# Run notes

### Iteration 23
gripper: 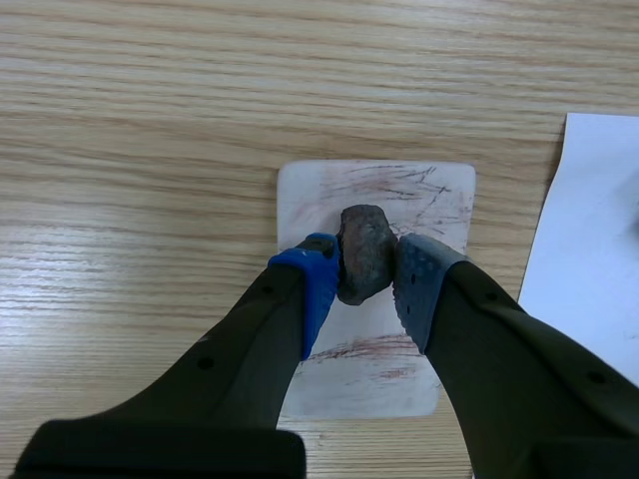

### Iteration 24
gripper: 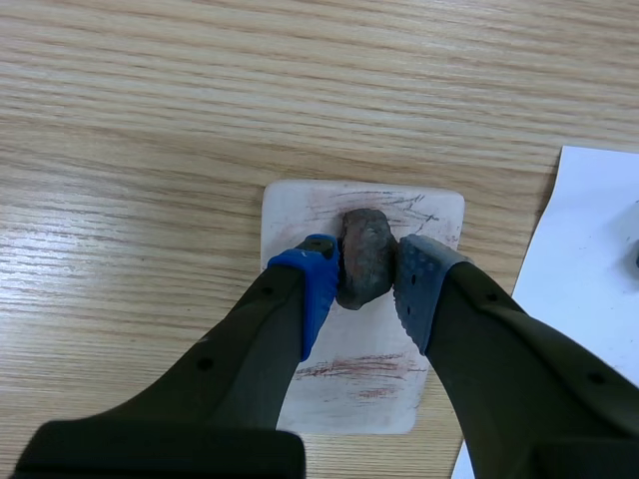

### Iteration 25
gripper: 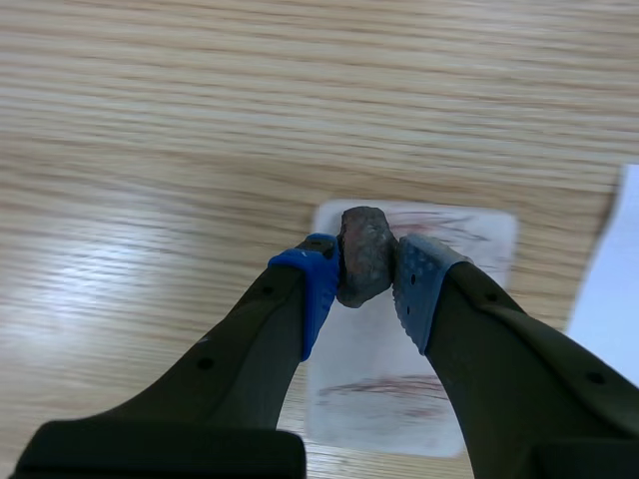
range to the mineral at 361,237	13.4 cm
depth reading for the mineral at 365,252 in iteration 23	13.3 cm
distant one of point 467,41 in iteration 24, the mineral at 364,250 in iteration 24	The mineral at 364,250 in iteration 24
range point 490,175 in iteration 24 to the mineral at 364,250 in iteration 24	4.6 cm
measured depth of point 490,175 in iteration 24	12.2 cm
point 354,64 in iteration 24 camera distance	10.8 cm
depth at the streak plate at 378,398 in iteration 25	14.0 cm
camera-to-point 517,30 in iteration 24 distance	10.6 cm
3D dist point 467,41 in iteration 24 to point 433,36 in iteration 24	1.0 cm
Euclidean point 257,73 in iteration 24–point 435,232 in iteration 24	7.1 cm
